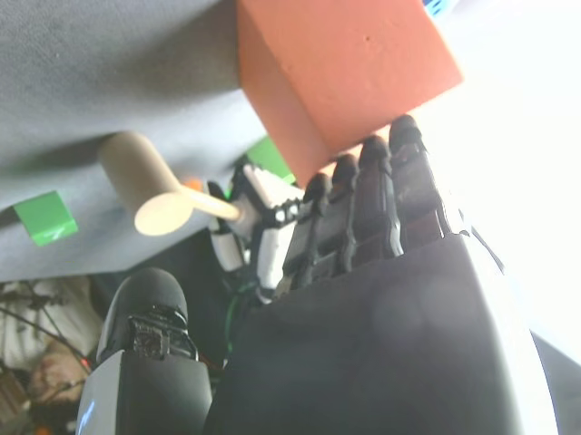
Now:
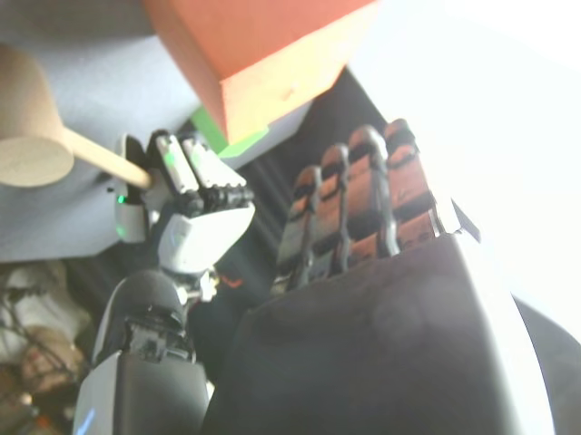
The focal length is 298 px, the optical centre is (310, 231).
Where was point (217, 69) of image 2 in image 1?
[334, 141]
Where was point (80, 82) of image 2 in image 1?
[175, 126]
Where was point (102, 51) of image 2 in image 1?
[200, 102]
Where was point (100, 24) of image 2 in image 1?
[206, 82]
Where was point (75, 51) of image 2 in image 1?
[181, 103]
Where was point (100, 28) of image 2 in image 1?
[205, 85]
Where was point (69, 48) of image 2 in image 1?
[177, 101]
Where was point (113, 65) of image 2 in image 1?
[204, 113]
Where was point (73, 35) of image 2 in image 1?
[183, 91]
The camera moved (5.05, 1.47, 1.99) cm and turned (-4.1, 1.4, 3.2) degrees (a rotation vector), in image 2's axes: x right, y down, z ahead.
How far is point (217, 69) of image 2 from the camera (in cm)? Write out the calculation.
Match in image 1: (334, 141)
Lens distortion: small
With the camera's turn undone = (334, 141) rotated by (4.1, -1.4, -3.2) degrees = (321, 116)
Disparity in x = 321 - 217 = 104 px
Pixels from centre = 321 - 310 = 11 px
Depth = (focal length × move right - pixels from centre × move ahead) / disparity = (298 × 5.05 - 11 × 1.99) / 104 = (1504.9 - 21.89) / 104 = 1483.01 / 104 = 14.3 cm
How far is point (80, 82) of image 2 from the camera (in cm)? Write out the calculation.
Match in image 1: (175, 126)
Lens distortion: small
With the camera's turn undone = (175, 126) rotated by (4.1, -1.4, -3.2) degrees = (156, 108)
Disparity in x = 156 - 80 = 76 px
Pixels from centre = 156 - 310 = -154 px
Depth = (focal length × move right - pixels from centre × move ahead) / disparity = (298 × 5.05 - (-154) × 1.99) / 76 = (1504.9 - (-306.46)) / 76 = 1811.36 / 76 = 23.8 cm
